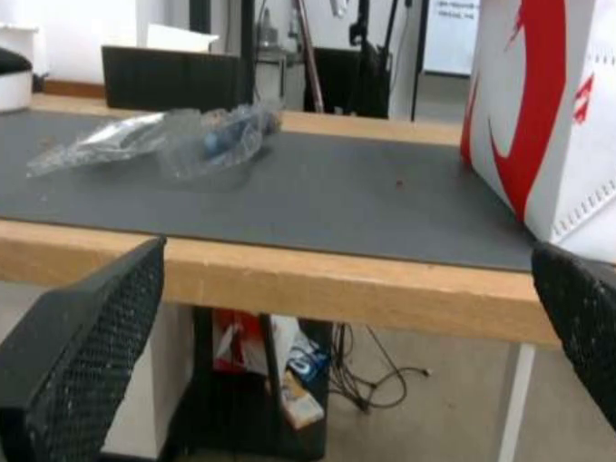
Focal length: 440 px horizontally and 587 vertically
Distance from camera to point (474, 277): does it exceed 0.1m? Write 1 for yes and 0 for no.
1

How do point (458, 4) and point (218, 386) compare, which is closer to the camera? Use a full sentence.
Looking at point (458, 4) and point (218, 386), what sits nearer the lens is point (218, 386).

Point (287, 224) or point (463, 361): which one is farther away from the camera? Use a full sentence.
Ranking point (287, 224) and point (463, 361) by depth, the farther comes out as point (463, 361).

